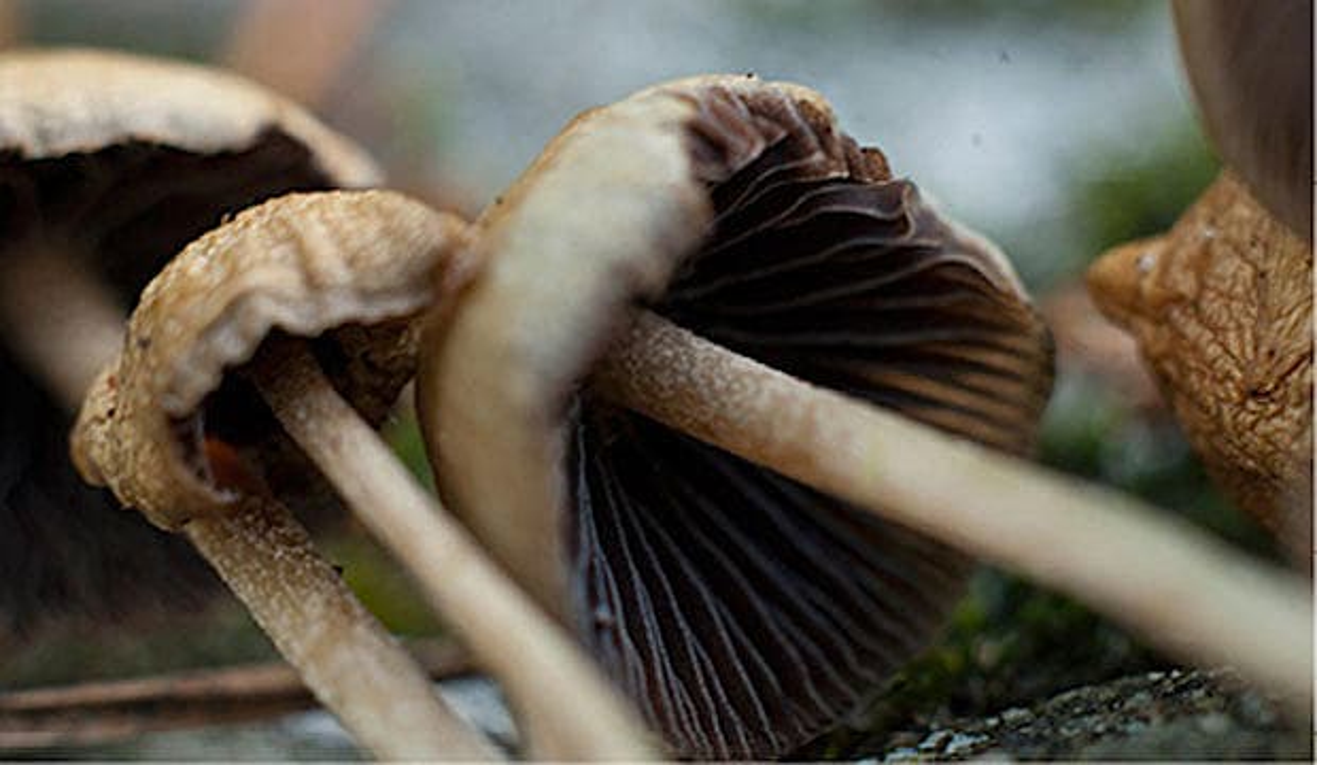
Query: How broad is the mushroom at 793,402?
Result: 26 mm.
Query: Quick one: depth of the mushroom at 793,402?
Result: 98 mm.
